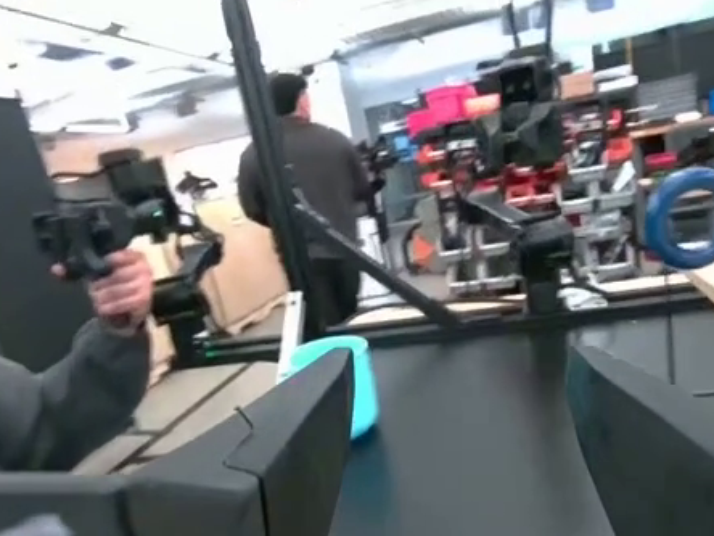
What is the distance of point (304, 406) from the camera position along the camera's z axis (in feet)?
0.25

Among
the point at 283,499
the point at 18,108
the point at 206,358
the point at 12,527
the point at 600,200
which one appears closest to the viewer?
the point at 12,527

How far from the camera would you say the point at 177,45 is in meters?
4.65

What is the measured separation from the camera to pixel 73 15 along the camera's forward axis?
405.4 centimetres

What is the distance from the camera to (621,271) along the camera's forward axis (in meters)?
2.24

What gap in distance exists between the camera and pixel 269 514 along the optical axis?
0.06 meters

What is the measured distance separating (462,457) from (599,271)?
2071 mm

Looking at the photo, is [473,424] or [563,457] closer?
[563,457]

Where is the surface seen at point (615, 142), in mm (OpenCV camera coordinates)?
(1146, -557, 2212)

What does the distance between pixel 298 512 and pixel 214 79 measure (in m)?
5.15

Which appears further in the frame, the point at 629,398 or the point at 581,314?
the point at 581,314

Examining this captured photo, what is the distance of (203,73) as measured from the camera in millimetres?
4770

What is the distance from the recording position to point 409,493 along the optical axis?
0.43 metres

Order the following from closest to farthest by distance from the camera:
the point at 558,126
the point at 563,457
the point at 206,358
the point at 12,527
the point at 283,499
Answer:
the point at 12,527 < the point at 283,499 < the point at 563,457 < the point at 558,126 < the point at 206,358

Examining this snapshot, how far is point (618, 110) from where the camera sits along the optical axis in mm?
2202

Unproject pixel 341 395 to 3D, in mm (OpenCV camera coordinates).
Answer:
(-2, 22, 90)

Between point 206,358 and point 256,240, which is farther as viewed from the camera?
point 256,240

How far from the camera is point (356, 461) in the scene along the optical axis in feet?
1.64

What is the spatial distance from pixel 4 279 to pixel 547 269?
97.95 inches

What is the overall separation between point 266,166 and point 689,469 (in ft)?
2.52

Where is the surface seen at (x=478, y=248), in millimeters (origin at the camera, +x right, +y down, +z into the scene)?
(589, -92, 2469)

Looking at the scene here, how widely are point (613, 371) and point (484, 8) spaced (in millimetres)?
5241

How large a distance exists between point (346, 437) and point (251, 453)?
0.115 ft
